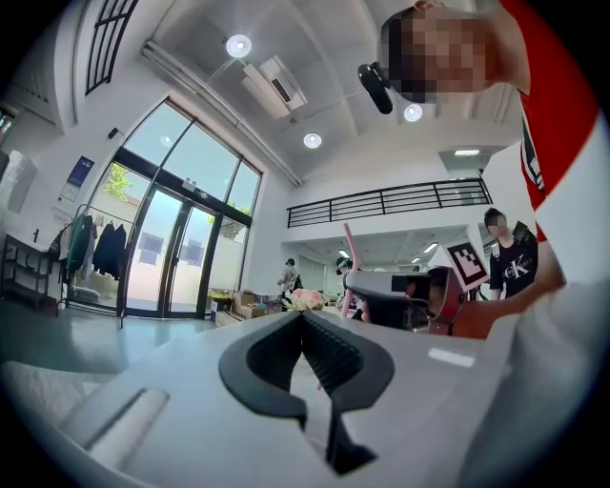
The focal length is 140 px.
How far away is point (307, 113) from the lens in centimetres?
364.1

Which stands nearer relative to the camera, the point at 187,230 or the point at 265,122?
the point at 187,230

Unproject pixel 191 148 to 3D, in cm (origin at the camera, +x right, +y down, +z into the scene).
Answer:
(-252.1, -211.5, 242.2)

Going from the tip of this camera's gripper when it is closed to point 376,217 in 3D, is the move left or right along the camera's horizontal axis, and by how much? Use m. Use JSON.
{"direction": "right", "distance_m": 1.924}

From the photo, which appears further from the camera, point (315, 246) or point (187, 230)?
point (315, 246)

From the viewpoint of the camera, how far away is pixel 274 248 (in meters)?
4.45

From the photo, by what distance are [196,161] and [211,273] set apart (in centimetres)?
258.2

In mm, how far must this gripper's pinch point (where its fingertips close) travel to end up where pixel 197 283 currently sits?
3455

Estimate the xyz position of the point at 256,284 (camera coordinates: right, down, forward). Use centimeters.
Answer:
(-123.8, 116.0, 369.9)

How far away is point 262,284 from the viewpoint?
3876 millimetres

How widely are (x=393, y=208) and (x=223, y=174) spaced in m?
4.57

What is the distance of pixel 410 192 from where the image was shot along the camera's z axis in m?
3.31

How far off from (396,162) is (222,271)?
5.80 metres

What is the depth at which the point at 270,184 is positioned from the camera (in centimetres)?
440.5

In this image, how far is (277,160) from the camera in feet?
13.96

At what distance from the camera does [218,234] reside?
314.1 cm

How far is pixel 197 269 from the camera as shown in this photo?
2.63 m

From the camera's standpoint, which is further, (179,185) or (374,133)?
(374,133)

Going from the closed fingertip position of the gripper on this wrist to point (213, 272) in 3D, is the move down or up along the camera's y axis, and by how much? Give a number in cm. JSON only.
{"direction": "down", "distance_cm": 64.5}

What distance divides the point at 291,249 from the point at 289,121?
4.39 metres

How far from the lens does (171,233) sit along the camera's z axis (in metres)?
2.17

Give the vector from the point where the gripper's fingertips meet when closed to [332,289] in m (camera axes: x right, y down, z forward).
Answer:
(1.552, 2.487, 7.248)

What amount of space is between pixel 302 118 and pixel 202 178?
355.8cm

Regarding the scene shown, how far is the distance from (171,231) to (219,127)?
2.73 meters

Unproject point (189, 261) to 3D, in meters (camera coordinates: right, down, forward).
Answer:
(-2.312, 0.409, 2.478)
